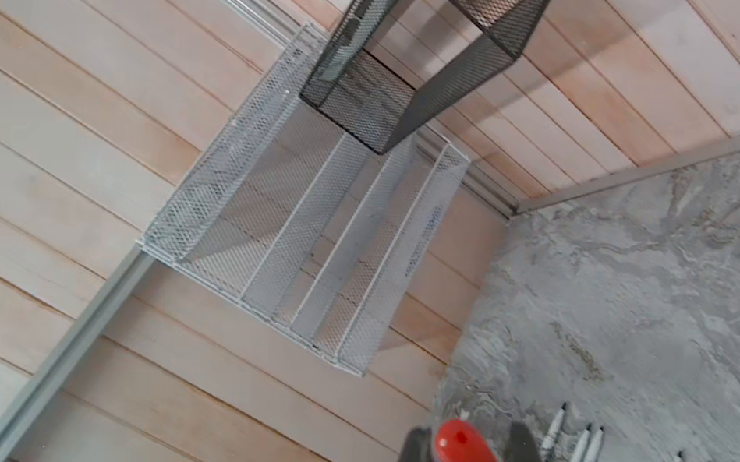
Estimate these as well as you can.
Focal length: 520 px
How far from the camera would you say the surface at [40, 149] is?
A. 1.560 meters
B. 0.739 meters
B
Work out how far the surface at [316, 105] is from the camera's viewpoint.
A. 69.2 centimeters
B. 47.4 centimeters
A
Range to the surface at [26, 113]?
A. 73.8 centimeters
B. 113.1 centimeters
A
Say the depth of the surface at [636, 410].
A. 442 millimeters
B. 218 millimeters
A
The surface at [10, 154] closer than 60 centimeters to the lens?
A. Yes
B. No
B
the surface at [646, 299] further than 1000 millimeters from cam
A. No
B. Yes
A
